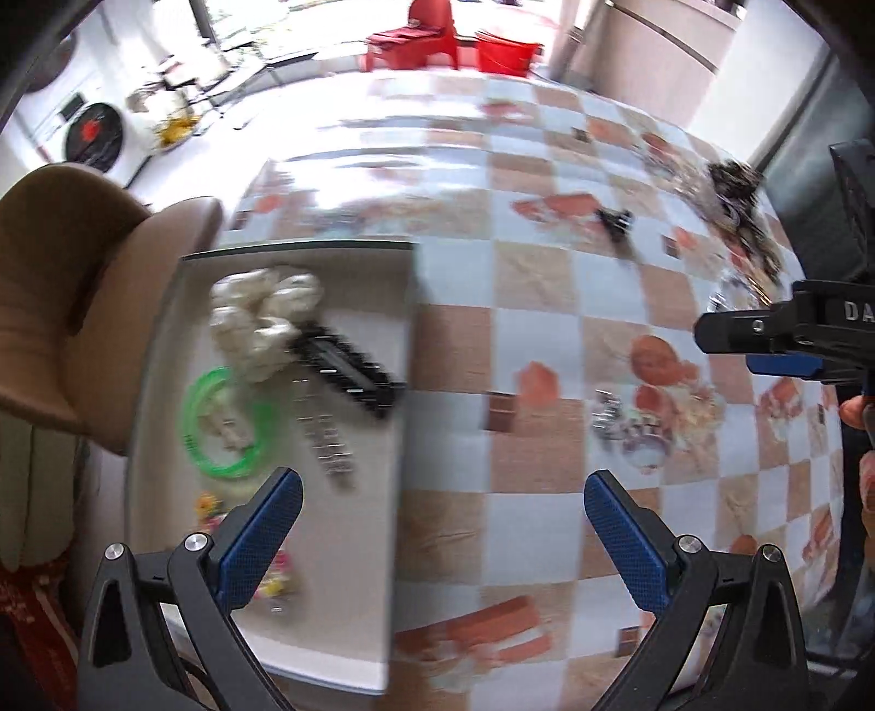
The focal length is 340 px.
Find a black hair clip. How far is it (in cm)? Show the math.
Location: (320, 349)
Edges: (332, 386), (358, 351)
Size in the image = √((358 - 332)² + (386 - 351)²) = 44 px
Physical size ≈ 2.8 cm
Distance = focal length × physical size / size in the image = 340 × 2.8 / 44 = 21.6 cm
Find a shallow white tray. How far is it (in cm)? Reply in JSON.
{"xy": [329, 637], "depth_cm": 16.5}
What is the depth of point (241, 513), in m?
0.077
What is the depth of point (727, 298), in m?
0.248
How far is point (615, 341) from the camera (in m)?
0.231
